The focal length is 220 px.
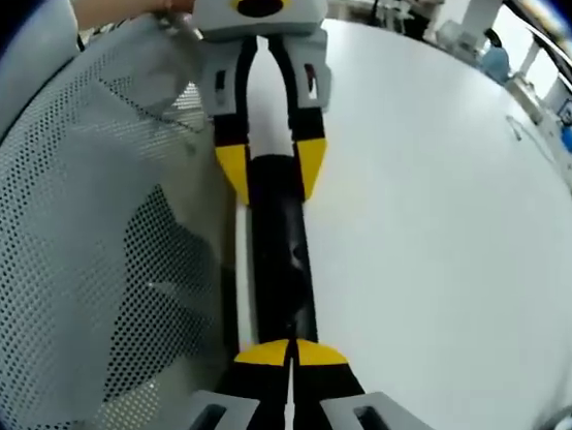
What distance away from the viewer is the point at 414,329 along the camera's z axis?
0.128 meters

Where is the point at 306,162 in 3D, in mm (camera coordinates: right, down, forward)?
(14, -36, 149)

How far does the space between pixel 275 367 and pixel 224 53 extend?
0.178 meters

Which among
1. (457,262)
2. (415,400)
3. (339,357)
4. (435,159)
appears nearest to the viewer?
(339,357)

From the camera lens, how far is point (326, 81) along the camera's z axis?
0.415ft

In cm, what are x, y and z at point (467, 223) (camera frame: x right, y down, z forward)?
(18.5, 0.4, 16.8)

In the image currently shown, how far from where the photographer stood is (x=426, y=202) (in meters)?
0.176

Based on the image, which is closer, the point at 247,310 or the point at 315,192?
the point at 247,310

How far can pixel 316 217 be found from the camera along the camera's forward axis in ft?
0.546

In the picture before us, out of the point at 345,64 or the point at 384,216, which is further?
the point at 345,64

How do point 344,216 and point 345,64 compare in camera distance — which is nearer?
point 344,216

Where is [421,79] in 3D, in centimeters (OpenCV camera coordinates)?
(25.5, -26.8, 29.9)

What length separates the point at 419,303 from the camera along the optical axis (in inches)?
5.39

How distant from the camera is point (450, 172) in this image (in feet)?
0.641

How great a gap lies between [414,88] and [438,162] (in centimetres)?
17.5

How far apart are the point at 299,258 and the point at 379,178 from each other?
109mm

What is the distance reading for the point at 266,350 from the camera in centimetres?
8.7

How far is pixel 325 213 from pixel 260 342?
10.5 cm

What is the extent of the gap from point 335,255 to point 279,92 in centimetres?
20.3

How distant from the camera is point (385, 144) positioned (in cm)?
20.5

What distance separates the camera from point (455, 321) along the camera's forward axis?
128mm

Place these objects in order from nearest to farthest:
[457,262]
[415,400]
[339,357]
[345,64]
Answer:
[339,357] < [415,400] < [457,262] < [345,64]

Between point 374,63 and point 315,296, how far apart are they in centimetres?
39.3
